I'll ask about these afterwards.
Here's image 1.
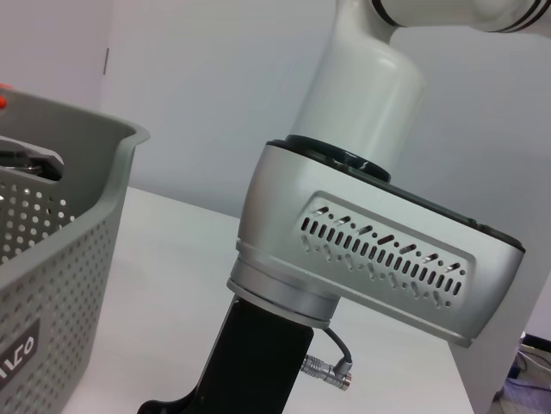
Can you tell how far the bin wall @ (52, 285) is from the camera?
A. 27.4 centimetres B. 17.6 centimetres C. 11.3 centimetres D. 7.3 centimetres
A.
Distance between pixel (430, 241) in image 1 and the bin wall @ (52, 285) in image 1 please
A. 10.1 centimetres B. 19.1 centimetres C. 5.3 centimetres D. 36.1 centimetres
B.
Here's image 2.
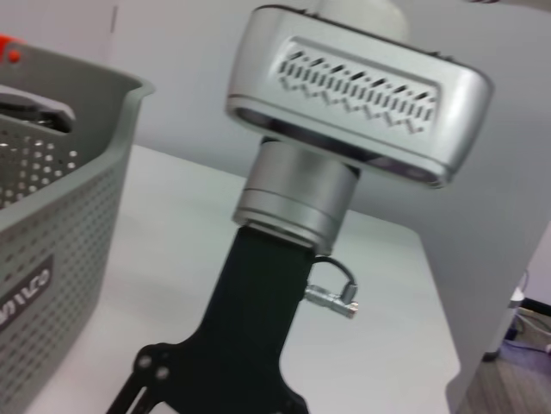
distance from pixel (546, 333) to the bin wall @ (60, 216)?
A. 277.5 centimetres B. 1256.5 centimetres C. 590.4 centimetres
A.
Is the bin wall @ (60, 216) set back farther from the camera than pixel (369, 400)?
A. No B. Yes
A.
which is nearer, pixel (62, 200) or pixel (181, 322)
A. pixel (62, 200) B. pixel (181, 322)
A.
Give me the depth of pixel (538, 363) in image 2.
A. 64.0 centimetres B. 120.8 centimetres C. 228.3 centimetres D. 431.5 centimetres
C.
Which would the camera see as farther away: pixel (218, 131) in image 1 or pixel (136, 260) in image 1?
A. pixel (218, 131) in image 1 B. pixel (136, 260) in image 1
A.
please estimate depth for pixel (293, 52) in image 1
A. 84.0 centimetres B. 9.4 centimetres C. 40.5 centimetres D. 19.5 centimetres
A.
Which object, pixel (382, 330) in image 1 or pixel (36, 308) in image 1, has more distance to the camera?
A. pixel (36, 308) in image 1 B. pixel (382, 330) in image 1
B.
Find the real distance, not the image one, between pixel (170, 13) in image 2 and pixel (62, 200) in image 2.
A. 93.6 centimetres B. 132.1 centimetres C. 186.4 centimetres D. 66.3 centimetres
D.
